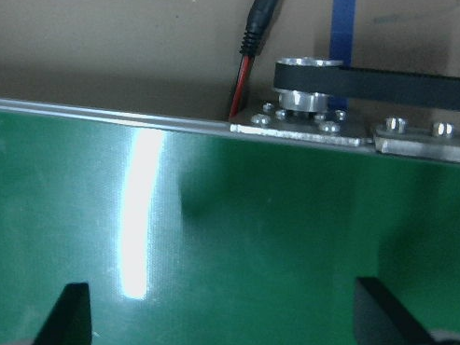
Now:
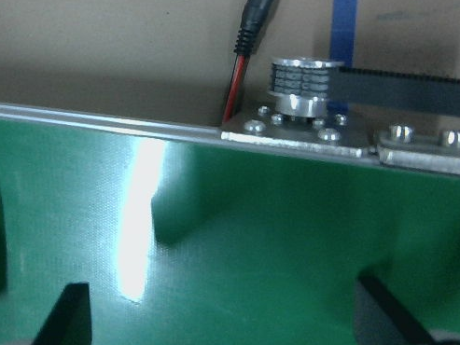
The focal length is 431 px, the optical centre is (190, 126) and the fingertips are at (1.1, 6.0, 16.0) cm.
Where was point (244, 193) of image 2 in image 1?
[250, 181]
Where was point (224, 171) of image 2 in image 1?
[231, 160]
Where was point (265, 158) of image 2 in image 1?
[270, 147]
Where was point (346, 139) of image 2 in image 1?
[345, 130]
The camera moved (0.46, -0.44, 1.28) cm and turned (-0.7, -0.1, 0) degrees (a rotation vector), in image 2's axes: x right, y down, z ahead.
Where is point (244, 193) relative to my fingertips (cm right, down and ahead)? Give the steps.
Same point in image 1: (250, 181)
Lens distortion: small
Without the rotation = (250, 181) rotated by (0.7, 0.1, 0) degrees = (251, 176)
Parallax in y = 176 - 193 = -17 px
Pixels from centre = 176 - 126 = 50 px
Depth = (focal length · move down - pixels from centre · move ahead) / parallax = (431 · (-0.44) - 50 · 1.28) / (-17) = (-189.64 - 64) / (-17) = -253.64 / (-17) = 14.9 cm
Right of the camera = (x - centre x) · depth / focal length = (244 - 190) · 14.9 / 431 = 1.9 cm
Down from the camera = (y - centre y) · depth / focal length = (193 - 126) · 14.9 / 431 = 2.3 cm
From the fingertips = (right, down, depth) - fingertips = (1.9, 2.3, 14.9) - (1.1, 6.0, 16.0) = (0.8, -3.7, -1.1) cm
Between the fingers? no
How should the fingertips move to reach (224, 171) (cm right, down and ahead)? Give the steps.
Same point in image 1: (231, 160)
Lens distortion: small
Without the rotation = (231, 160) rotated by (0.7, 0.1, 0) degrees = (232, 155)
Parallax in y = 155 - 171 = -16 px
Pixels from centre = 155 - 126 = 29 px
Depth = (focal length · move down - pixels from centre · move ahead) / parallax = (431 · (-0.44) - 29 · 1.28) / (-16) = (-189.64 - 37.12) / (-16) = -226.76 / (-16) = 14.2 cm
Right of the camera = (x - centre x) · depth / focal length = (224 - 190) · 14.2 / 431 = 1.1 cm
Down from the camera = (y - centre y) · depth / focal length = (171 - 126) · 14.2 / 431 = 1.5 cm
From the fingertips = (right, down, depth) - fingertips = (1.1, 1.5, 14.2) - (1.1, 6.0, 16.0) = (0.0, -4.5, -1.8) cm
Between the fingers? no
